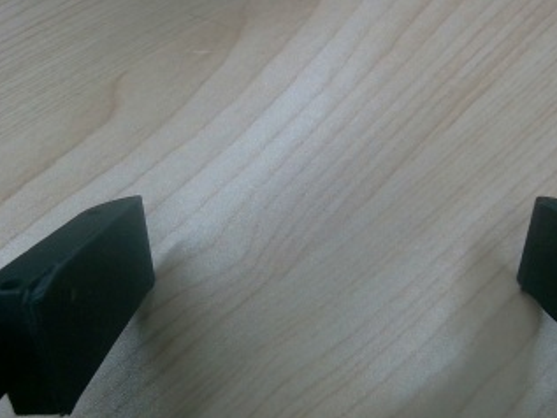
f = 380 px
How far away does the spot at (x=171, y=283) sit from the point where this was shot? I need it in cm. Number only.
10.2

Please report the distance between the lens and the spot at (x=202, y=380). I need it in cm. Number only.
9.2

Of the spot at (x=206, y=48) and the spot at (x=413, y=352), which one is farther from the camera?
spot at (x=206, y=48)

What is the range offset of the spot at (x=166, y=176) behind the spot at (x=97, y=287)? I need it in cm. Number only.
4.6

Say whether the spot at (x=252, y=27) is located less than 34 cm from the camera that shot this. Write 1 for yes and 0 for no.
1

